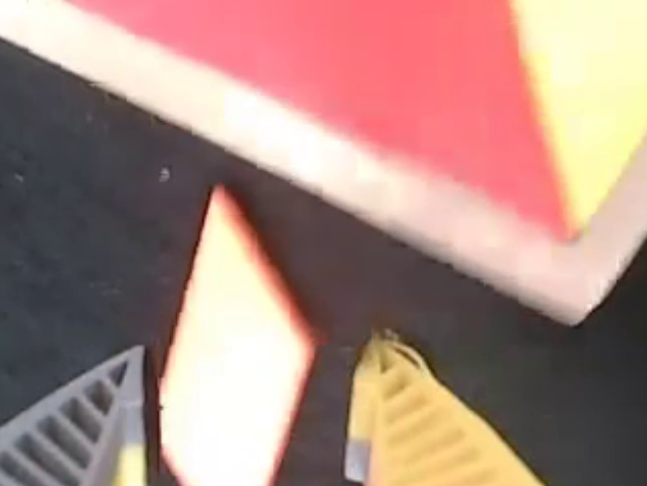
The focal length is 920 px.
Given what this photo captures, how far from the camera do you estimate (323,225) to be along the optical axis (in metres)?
0.181

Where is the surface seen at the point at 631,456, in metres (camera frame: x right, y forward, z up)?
(0.060, 0.188, -0.042)

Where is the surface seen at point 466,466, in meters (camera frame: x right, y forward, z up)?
(0.016, 0.109, -0.026)

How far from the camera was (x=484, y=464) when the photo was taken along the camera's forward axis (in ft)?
0.358

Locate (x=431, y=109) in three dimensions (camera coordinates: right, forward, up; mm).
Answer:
(20, 175, 25)

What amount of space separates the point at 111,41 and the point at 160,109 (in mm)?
16

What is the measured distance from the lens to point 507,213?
0.178m

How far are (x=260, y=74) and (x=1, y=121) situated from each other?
5.3 centimetres

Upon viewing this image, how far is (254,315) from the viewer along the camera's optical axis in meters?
0.186

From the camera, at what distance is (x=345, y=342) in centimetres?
18.7

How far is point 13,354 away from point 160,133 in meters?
0.058

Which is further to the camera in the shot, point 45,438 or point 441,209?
point 441,209

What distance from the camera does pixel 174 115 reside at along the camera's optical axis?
0.583 feet

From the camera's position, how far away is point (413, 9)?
0.561 ft

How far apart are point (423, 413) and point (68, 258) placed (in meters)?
0.093

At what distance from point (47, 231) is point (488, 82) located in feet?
0.298

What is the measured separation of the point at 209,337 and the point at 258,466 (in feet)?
0.098

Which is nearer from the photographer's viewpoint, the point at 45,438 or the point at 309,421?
the point at 45,438

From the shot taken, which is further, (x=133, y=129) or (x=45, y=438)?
(x=133, y=129)

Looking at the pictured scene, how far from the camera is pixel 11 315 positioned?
188 mm

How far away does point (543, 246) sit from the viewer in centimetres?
17.9
